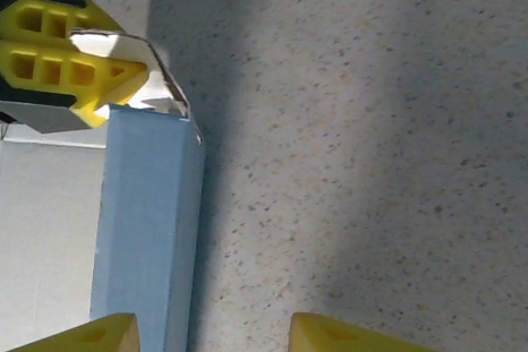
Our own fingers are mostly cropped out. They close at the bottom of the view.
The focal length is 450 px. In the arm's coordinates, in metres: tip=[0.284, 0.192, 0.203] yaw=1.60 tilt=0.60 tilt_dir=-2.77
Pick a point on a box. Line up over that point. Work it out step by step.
Box: at (75, 231)
Spot straight below the gripper: (280, 256)
Error right in the image ≈ -0.145 m
Error up in the image ≈ 0.016 m
Image right, in the arm's axes = (cos(yaw), sin(yaw)) = (cos(1.60), sin(1.60)) = (-0.029, 1.000)
Image up, in the arm's axes = (-sin(yaw), cos(yaw)) = (-1.000, -0.029)
Move = error right · image right + error up · image up = -0.145 · (-0.029, 1.000) + 0.016 · (-1.000, -0.029) = (-0.012, -0.145) m
New position = tip + move = (0.284, 0.192) + (-0.012, -0.145) = (0.272, 0.047) m
Length of the move = √((-0.012)² + (-0.145)²) = 0.145 m
Lined up already (within 0.02 m)? 0.145 ≥ 0.02, so no
